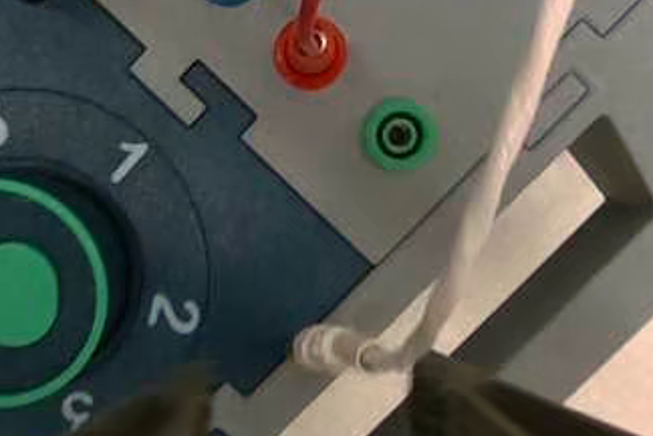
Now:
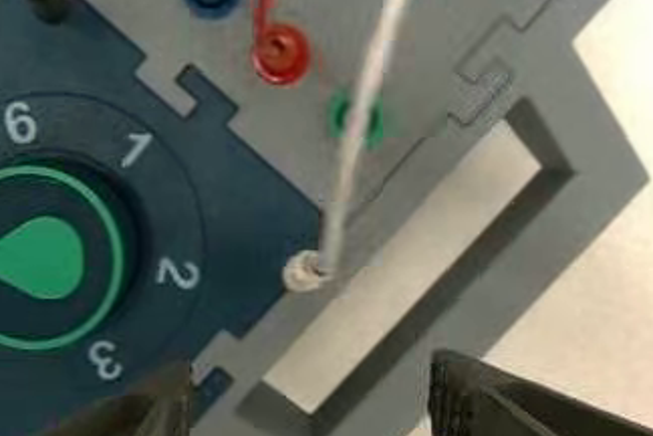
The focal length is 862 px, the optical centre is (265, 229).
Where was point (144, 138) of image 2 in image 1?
[138, 149]
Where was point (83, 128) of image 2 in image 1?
[64, 133]
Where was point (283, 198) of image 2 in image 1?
[306, 230]
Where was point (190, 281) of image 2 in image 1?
[188, 324]
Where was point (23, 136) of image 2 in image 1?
out of view
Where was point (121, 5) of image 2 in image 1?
out of view
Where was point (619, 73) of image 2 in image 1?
out of view
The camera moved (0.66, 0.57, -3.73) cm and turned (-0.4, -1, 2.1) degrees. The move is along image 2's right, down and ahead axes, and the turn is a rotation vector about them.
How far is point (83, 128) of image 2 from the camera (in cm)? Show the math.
Match in image 1: (64, 133)
Lens distortion: small
Without the rotation = (64, 133) rotated by (0.4, 1, -2.1) degrees = (76, 134)
Shift in x = 76 - 83 = -7 px, too small to triangulate
Depth by eye ≈ 20.7 cm
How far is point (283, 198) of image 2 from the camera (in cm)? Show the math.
Match in image 1: (306, 230)
Lens distortion: small
Without the rotation = (306, 230) rotated by (0.4, 1, -2.1) degrees = (321, 222)
Shift in x = 321 - 283 = 38 px
Pixels from centre = 321 - 265 = 56 px
Depth = (focal length · move right - pixels from centre · move ahead) / shift = (862 · 0.66 - 56 · (-3.73)) / 38 = (568.92 - (-208.88)) / 38 = 777.8 / 38 = 20.5 cm
